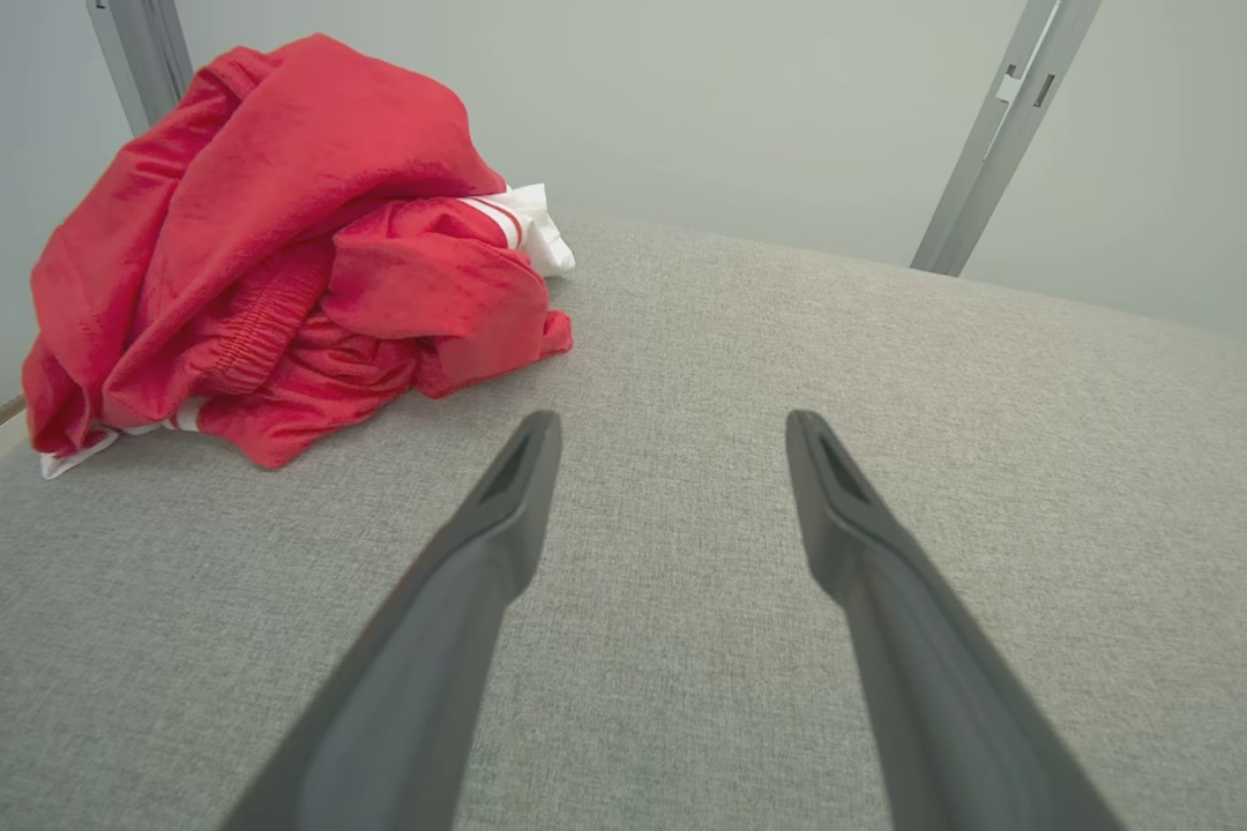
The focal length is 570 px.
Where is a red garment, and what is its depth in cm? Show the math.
Location: (273, 275)
Endpoints: (184, 97), (322, 435)
Apparent size = sqrt((322 - 184)^2 + (435 - 97)^2) = 365 px
True size: about 15.0 cm
Distance = focal length * true size / apparent size = 570 * 15.0 / 365 = 23.4 cm
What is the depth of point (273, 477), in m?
0.23
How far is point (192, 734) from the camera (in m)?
0.16
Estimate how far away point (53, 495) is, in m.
0.21
